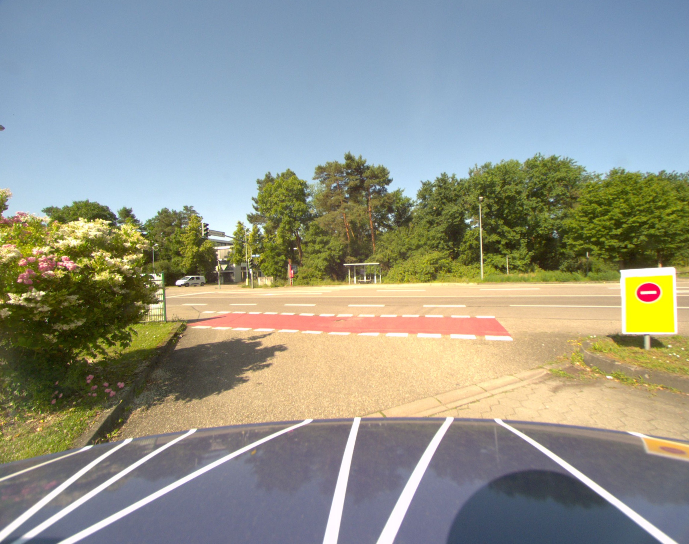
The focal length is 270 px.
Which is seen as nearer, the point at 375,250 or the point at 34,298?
the point at 34,298

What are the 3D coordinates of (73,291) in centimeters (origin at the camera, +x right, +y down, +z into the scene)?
(-295, 22, 315)

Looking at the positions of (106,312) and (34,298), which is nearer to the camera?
(34,298)

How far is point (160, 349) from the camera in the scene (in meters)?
5.97

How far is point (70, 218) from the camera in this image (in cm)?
4888

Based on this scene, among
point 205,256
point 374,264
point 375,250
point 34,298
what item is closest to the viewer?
point 34,298

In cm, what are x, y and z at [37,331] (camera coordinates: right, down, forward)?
(-275, 54, 259)

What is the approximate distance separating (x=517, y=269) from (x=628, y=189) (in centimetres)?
1239

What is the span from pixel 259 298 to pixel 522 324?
13.6 metres

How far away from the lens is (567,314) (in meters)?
7.95

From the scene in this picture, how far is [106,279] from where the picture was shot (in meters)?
3.11

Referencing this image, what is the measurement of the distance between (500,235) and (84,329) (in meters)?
38.9

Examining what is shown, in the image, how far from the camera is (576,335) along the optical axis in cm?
582

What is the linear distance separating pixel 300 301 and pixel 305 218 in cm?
2415

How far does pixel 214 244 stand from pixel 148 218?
2145 cm

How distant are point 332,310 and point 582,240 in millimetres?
25914

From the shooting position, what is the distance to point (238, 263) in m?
64.5

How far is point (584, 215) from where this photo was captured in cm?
2376

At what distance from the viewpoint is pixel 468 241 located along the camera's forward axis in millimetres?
33303

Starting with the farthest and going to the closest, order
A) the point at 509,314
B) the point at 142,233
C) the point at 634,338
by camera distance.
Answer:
the point at 142,233 → the point at 509,314 → the point at 634,338

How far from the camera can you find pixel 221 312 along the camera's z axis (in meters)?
11.4

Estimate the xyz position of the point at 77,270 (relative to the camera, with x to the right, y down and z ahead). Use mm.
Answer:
(-3142, -9, 3407)

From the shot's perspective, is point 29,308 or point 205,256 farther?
point 205,256
